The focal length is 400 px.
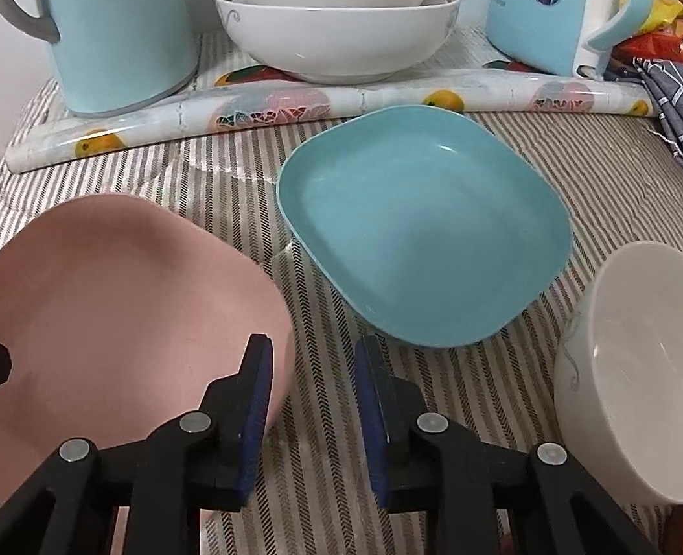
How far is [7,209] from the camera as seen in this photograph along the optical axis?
211 mm

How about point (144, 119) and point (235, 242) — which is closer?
point (235, 242)

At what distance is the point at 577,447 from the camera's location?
128mm

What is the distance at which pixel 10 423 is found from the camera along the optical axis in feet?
0.414

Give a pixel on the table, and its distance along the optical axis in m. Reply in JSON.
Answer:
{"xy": [597, 167], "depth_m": 0.265}

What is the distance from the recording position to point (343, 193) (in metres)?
0.220

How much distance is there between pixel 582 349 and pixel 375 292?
0.101m

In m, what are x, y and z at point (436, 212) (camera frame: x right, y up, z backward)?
(0.054, 0.036, -0.220)

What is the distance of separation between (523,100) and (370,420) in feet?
0.954

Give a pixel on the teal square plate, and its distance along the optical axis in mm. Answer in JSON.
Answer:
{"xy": [426, 222], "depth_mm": 216}

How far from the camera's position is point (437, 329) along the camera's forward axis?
17.8cm

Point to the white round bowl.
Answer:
(656, 381)

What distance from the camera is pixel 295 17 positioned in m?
0.201

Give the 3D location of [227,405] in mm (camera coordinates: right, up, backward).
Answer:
(-26, -30, -87)

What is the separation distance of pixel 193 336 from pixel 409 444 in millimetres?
122

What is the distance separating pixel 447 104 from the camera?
0.263m

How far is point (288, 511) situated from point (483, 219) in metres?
0.181

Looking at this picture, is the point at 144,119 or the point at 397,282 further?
the point at 144,119

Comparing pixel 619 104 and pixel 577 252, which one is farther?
pixel 619 104

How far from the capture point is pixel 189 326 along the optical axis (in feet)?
0.559
